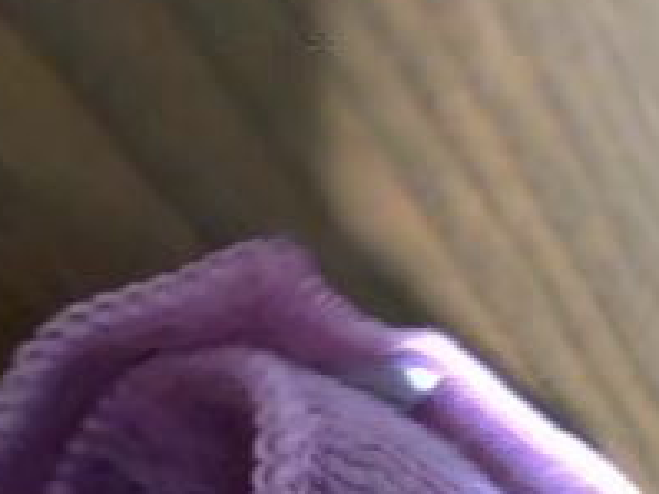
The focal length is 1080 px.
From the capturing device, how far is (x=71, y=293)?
114mm

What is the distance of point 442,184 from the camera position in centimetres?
16.2

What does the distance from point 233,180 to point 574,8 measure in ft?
0.27

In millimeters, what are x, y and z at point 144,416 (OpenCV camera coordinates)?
(-20, 18, 114)

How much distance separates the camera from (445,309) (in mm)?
168

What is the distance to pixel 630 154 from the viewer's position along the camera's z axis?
20.5 centimetres

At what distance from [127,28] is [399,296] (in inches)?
2.46

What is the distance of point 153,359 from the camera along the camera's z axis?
11.7 cm

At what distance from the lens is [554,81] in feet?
0.60

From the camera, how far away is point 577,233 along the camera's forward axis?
7.67 inches

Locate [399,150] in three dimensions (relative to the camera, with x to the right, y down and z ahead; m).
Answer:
(0.009, -0.014, 0.153)

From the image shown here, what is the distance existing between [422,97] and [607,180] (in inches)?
2.31

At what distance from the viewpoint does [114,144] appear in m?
0.12

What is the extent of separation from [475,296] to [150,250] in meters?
0.07

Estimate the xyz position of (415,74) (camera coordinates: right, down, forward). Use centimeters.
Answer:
(1.2, -2.4, 15.3)

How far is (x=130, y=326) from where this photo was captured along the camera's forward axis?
4.49 inches
